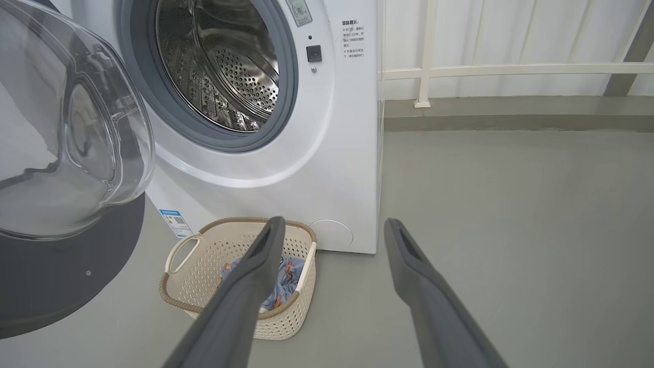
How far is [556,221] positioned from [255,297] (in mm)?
831

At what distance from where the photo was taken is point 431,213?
711 mm

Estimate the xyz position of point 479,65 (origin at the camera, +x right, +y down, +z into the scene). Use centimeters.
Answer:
(63.3, -48.2, 102.4)

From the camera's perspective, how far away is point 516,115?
39.05 inches

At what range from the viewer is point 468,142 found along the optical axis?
1003mm

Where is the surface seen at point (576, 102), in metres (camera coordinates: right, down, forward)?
(1.041, -0.334, 1.011)

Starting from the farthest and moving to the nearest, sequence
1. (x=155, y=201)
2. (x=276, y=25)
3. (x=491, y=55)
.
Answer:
(x=491, y=55) > (x=155, y=201) > (x=276, y=25)

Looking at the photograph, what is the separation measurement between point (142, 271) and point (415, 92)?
47.62 inches

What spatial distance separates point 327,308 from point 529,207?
0.609 metres

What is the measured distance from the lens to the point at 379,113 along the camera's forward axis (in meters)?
0.438

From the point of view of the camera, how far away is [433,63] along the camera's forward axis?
3.491ft

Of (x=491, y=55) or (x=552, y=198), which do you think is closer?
(x=552, y=198)

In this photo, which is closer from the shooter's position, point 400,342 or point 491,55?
point 400,342

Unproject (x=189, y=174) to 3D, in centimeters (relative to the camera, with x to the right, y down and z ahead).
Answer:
(-29.8, -2.0, 55.9)

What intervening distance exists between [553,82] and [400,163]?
2.658ft

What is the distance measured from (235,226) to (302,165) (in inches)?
9.55

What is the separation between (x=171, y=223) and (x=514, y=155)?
1.127m

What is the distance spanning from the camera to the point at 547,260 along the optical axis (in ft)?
1.794

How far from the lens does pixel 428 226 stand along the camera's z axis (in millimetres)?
677

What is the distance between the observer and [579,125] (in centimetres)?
95.4

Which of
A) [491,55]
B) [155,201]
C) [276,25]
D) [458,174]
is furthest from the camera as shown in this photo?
[491,55]

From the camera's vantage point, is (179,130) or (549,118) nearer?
(179,130)

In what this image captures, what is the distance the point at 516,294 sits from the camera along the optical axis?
0.499m
